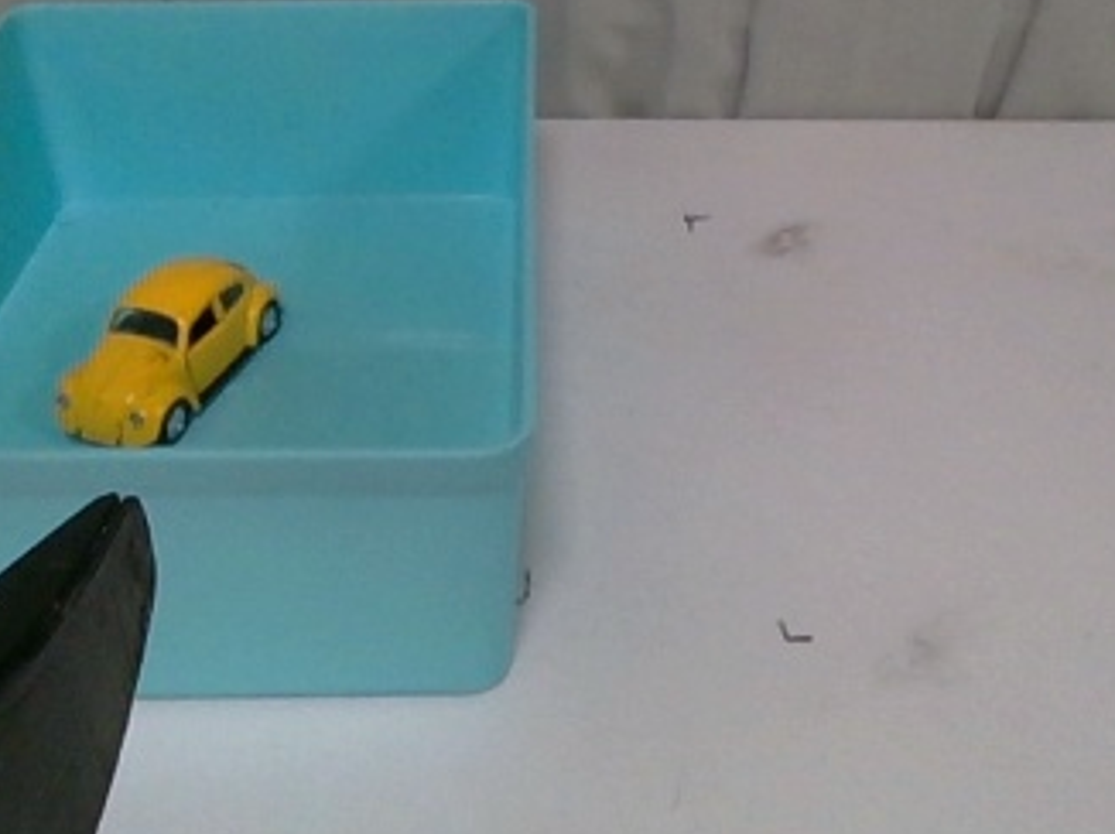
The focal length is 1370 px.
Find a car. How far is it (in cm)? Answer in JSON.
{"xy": [182, 333], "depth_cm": 48.8}
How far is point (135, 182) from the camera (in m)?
0.633
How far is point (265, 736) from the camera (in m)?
0.395
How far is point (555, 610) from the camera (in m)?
0.439
